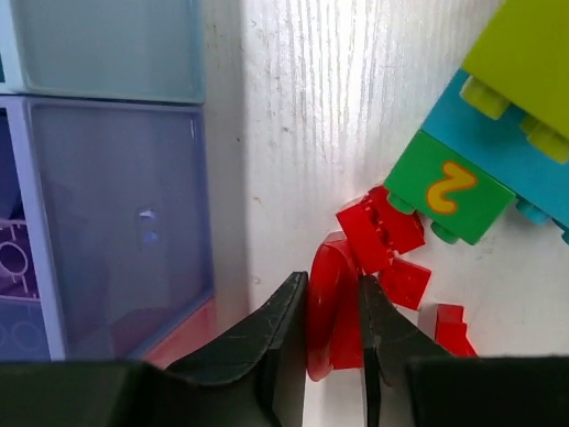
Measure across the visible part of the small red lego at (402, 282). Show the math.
True span ≈ 1.8 cm
Endpoints: (378, 274), (424, 291)
Span in the image = √((424 − 378)² + (291 − 274)²) = 49 px
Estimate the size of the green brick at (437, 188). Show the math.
True span ≈ 3.1 cm
Endpoints: (397, 161), (491, 224)
Span in the image = √((491 − 397)² + (224 − 161)²) = 113 px
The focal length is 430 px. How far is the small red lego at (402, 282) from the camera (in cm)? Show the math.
Distance from the camera = focal length × true span ÷ span in the image = 430 × 1.8 ÷ 49 = 15.8 cm
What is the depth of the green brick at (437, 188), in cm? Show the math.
Distance from the camera = focal length × true span ÷ span in the image = 430 × 3.1 ÷ 113 = 11.8 cm
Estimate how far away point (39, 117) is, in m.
0.088
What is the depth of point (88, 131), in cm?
10.2
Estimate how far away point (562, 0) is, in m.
0.070
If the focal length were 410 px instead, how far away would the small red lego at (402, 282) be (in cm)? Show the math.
Distance from the camera = focal length × true span ÷ span in the image = 410 × 1.8 ÷ 49 = 15.1 cm
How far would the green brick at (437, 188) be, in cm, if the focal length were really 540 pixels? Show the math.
Distance from the camera = focal length × true span ÷ span in the image = 540 × 3.1 ÷ 113 = 14.8 cm
